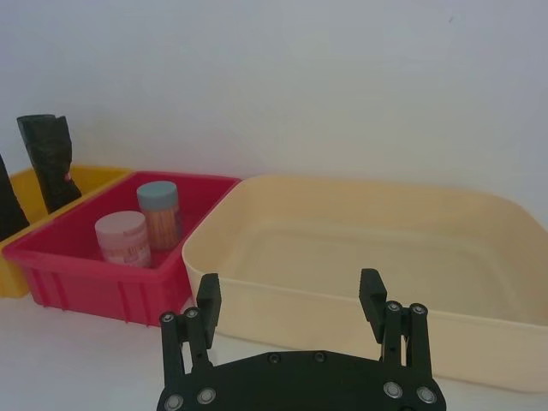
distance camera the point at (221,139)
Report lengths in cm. 50.2 cm
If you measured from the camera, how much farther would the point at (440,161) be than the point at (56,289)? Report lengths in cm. 10.5 cm
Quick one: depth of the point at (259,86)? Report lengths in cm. 45.2 cm
